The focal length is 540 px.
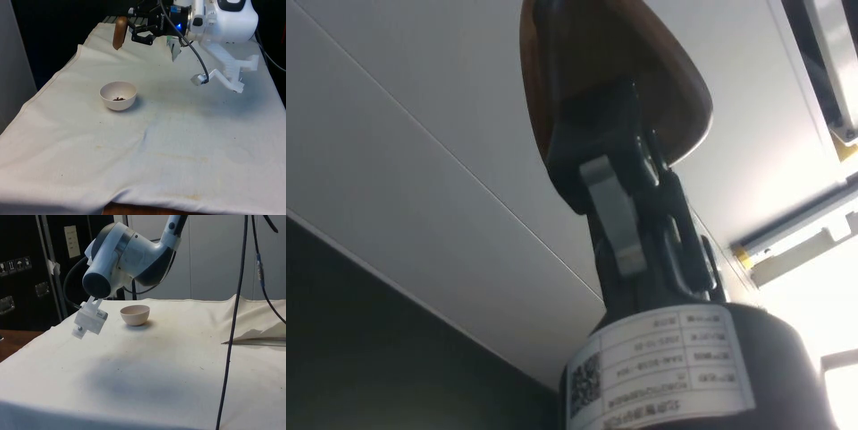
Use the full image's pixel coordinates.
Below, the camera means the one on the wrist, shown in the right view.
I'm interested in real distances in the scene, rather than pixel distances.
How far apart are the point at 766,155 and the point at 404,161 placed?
29.02 inches

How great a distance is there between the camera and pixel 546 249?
1.215 m

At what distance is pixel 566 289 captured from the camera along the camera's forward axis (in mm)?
1335

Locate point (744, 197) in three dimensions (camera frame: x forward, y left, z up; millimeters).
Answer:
(1249, -392, 62)

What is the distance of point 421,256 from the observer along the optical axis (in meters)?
1.189

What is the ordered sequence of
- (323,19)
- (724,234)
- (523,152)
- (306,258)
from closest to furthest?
1. (323,19)
2. (523,152)
3. (306,258)
4. (724,234)

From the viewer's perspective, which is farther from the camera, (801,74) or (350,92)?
(801,74)

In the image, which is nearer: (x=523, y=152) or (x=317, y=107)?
(x=317, y=107)

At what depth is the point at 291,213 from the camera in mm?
1057

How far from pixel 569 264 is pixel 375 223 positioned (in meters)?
0.430

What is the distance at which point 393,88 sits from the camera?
0.890 meters

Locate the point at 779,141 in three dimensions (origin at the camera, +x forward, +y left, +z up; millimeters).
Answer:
(1134, -425, 173)

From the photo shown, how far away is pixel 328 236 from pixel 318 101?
1.106 feet

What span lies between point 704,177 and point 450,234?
0.560 metres

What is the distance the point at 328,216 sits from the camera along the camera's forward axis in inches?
42.16

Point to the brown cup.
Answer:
(554, 64)

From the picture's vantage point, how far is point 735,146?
1.132m

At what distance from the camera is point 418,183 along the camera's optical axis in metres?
1.038
